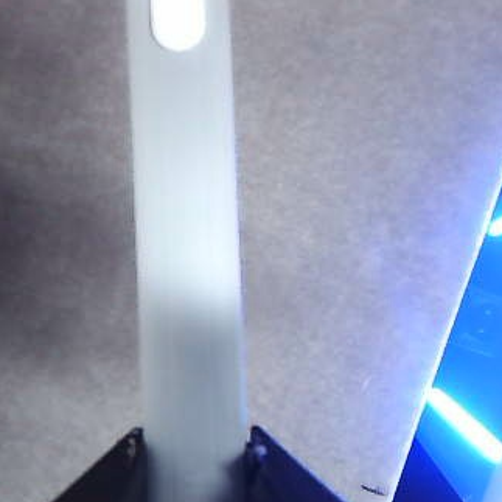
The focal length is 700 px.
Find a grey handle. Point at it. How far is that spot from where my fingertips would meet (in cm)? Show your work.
Where the fingertips would meet: pixel (196, 451), depth ≈ 13.3 cm
Grey handle: pixel (185, 310), depth ≈ 11.4 cm
Forward = object depth − fingertip depth = 11.4 − 13.3 = -1.9 cm
Right of the fingertips ≈ -0.2 cm
Down from the fingertips ≈ -2.7 cm
Total distance = √(forward² + right² + down²) = √((-1.9)² + (-0.2)² + (-2.7)²) = 3.3 cm
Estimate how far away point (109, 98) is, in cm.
24.5
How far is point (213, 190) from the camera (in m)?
0.11
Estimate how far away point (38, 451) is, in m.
0.25
